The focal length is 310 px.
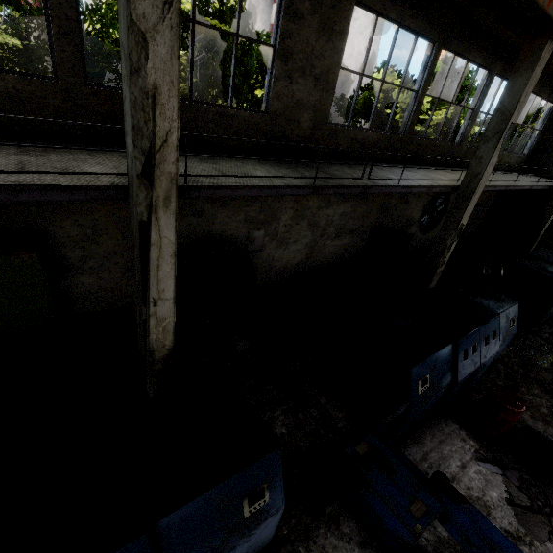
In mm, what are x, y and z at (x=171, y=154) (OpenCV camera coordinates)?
(-1211, -1414, 3474)

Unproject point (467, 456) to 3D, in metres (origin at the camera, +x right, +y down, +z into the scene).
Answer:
(3.65, 3.44, 6.05)

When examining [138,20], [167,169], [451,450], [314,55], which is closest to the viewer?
[138,20]

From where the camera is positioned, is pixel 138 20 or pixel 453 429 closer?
pixel 138 20

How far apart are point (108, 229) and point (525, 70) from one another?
409 inches

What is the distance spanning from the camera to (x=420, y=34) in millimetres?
8688

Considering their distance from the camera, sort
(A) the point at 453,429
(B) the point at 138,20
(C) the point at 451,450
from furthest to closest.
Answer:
(A) the point at 453,429 → (C) the point at 451,450 → (B) the point at 138,20

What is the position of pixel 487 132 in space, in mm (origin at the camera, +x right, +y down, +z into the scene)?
(5616, -3880, 8236)

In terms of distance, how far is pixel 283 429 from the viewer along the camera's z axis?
582cm

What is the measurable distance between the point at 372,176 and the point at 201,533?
756cm

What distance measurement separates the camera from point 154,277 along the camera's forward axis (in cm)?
414

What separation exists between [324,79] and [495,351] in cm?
773

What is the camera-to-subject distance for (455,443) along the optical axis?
6262mm

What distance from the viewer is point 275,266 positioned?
9894 millimetres

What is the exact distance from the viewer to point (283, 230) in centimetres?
933

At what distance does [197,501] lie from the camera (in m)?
3.08

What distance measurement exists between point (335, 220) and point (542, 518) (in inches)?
326

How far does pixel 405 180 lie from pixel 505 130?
2.85 metres

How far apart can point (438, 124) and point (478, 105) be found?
6494 millimetres

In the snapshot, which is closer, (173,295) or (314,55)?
(173,295)

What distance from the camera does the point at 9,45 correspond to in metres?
8.80

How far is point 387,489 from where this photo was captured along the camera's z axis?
3.56 meters
